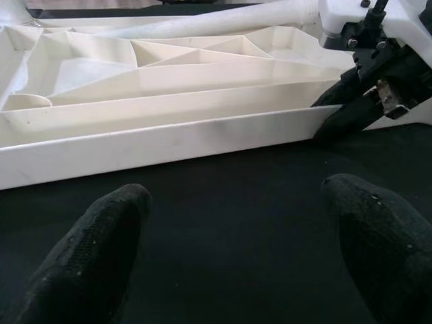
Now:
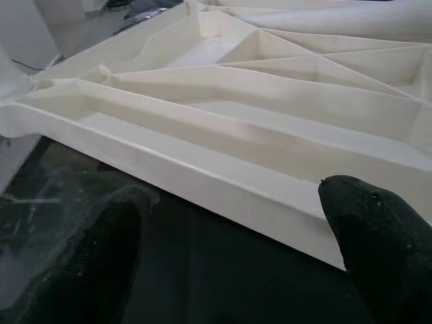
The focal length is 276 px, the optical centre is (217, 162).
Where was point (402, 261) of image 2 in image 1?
on the gripper
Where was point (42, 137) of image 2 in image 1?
out of view
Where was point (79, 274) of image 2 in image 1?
on the gripper
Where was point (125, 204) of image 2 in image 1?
on the gripper
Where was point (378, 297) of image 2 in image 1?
on the gripper
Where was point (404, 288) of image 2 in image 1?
on the gripper
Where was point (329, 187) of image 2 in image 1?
on the gripper
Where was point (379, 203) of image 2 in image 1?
on the gripper
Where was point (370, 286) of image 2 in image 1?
on the gripper
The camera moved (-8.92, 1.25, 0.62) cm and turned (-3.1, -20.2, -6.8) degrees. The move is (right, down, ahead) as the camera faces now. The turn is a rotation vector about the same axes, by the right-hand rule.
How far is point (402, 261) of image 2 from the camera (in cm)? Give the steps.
Same point in image 1: it moves with the camera, so can't triangulate
Depth by eye ≈ 6.0 cm
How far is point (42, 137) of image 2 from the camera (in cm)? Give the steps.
Same point in image 1: out of view, so can't triangulate
Depth by eye ≈ 24.2 cm
